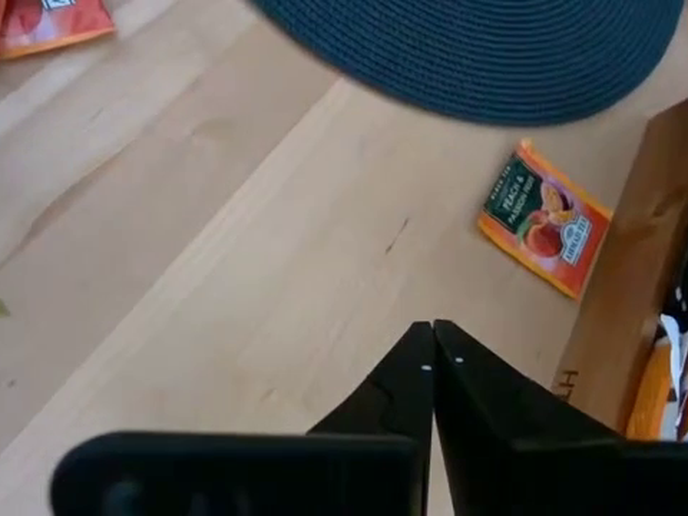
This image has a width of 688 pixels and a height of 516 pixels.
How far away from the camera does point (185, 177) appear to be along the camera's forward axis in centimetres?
21.3

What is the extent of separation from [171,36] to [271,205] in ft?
0.302

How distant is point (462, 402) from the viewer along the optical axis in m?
0.074

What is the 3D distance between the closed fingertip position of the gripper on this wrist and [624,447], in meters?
0.074

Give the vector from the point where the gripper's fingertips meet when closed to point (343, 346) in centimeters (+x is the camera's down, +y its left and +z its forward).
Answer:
(2.1, 1.8, 11.0)

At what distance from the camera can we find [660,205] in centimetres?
24.5

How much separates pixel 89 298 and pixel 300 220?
0.308ft

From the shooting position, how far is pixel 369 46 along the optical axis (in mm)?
251

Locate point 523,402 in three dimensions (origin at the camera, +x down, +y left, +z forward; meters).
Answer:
(0.021, -0.026, 0.065)

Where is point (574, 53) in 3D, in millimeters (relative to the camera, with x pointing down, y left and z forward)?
(-133, -150, 291)

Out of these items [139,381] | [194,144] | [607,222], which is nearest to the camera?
[139,381]

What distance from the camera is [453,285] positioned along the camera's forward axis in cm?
24.0

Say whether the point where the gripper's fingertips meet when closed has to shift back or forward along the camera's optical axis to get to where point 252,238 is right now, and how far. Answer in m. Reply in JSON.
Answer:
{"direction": "forward", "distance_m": 0.108}

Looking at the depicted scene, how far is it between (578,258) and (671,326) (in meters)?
0.074

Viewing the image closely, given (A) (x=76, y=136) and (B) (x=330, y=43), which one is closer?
(A) (x=76, y=136)

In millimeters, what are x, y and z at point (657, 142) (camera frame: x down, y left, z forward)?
(-73, -199, 279)

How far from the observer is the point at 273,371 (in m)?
0.208

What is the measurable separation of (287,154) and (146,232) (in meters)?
0.073

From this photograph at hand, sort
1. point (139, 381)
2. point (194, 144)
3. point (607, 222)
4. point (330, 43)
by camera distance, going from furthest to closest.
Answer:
point (607, 222) → point (330, 43) → point (194, 144) → point (139, 381)

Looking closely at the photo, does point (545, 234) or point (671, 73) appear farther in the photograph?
point (671, 73)

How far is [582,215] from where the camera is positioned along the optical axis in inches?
10.51

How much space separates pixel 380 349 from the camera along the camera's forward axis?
0.223m

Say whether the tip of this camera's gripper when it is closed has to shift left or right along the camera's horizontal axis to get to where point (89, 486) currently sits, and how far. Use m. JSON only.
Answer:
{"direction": "left", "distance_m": 0.038}

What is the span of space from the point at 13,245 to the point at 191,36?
12.1cm

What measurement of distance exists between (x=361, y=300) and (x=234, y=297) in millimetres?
59

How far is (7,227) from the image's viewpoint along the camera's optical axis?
0.191m
